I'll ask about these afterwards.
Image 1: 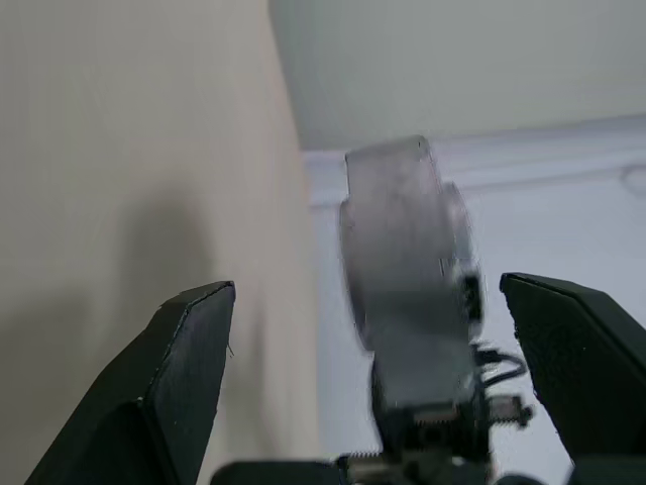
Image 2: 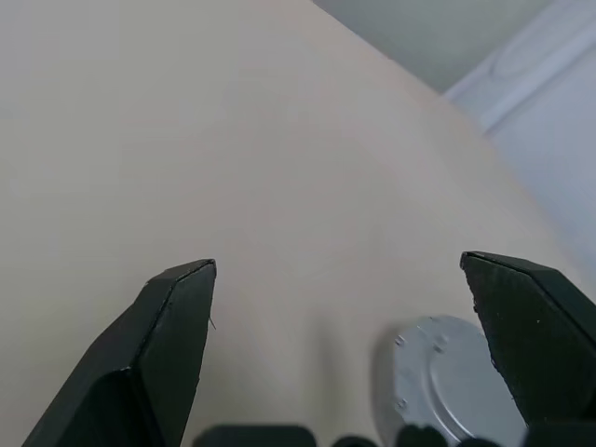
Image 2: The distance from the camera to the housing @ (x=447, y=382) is 7 inches.
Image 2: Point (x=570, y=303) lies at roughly 3 inches from the camera.
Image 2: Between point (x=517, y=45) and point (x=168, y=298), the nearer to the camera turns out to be point (x=168, y=298).
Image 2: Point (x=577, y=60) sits 35 inches from the camera.
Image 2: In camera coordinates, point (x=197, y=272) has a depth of 4 inches.
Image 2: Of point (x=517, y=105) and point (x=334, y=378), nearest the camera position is point (x=334, y=378).
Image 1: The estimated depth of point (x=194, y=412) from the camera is 3 inches.
